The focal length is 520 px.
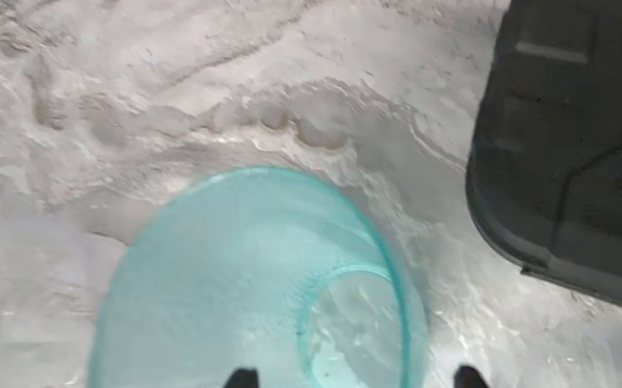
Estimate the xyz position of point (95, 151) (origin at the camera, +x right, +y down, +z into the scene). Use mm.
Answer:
(-119, -24, 300)

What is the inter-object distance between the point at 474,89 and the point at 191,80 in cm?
15.5

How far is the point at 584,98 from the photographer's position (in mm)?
156

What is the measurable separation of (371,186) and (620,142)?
0.113 m

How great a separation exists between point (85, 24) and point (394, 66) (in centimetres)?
20.3

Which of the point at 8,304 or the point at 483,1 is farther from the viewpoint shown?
the point at 8,304

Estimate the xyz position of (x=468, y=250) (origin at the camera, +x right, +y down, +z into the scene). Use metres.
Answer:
(0.068, 0.021, 0.221)

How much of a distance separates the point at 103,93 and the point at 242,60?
88 mm

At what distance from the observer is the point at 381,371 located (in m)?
0.223

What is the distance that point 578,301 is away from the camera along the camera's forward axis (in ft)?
0.672

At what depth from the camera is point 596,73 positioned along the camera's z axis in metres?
0.156

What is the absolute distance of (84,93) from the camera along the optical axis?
31.3cm

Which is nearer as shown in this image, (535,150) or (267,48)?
(535,150)

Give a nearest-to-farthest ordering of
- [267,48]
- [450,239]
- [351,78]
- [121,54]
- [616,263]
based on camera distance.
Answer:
[616,263], [450,239], [351,78], [267,48], [121,54]

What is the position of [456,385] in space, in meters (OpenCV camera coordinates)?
(0.026, 0.031, 0.096)

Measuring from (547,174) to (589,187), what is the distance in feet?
0.041

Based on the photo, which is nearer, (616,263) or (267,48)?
(616,263)

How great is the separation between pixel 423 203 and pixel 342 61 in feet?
0.267

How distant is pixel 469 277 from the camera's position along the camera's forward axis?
220 mm

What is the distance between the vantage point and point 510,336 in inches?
8.28

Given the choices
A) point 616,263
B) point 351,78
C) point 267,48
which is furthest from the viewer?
point 267,48

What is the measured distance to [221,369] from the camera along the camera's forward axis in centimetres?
15.0

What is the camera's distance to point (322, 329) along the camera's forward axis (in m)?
0.231
